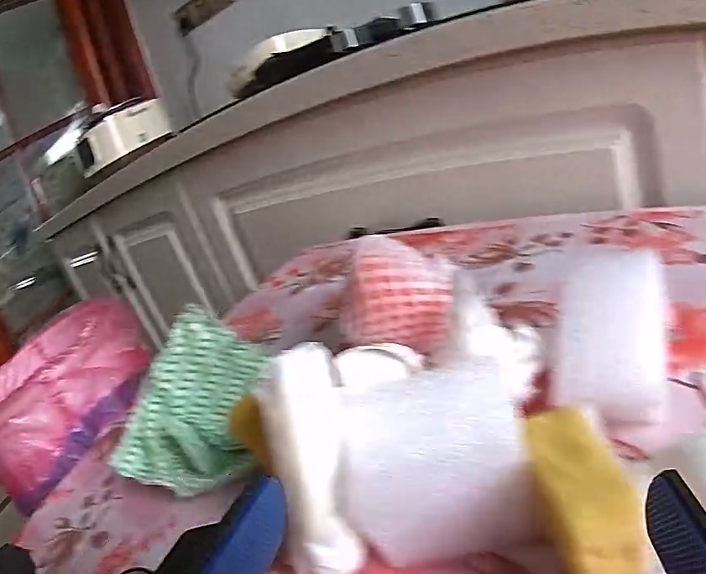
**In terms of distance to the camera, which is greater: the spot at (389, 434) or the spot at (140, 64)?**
It would be the spot at (140, 64).

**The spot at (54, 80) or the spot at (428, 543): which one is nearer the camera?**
Pretty sure it's the spot at (428, 543).

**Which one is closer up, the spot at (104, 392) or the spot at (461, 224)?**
The spot at (104, 392) is closest.

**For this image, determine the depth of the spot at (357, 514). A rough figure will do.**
Roughly 18 cm.

